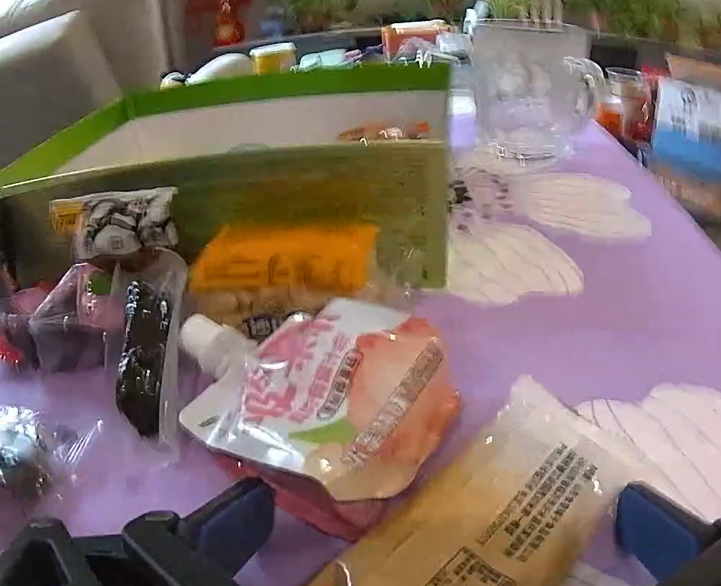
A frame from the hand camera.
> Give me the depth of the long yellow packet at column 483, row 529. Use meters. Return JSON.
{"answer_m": 0.123}
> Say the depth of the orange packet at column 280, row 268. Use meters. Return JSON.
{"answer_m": 0.196}
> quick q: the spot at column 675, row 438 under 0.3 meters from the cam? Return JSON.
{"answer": true}
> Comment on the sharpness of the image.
The image is somewhat soft and blurry, so small print is hard to read.
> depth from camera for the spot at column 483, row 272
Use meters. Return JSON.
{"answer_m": 0.242}
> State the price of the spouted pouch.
Can't tell from the photo.
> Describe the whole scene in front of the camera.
Several packaged snacks and a spouted pouch lie on a purple tablecloth with large pale flower patterns. An open green box stands behind them, with a clear glass mug to its right. More items and some greenery are visible in the background, and dark gripper fingers show at the bottom edge.
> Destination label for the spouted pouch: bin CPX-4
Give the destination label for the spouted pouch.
Bin CPX-4
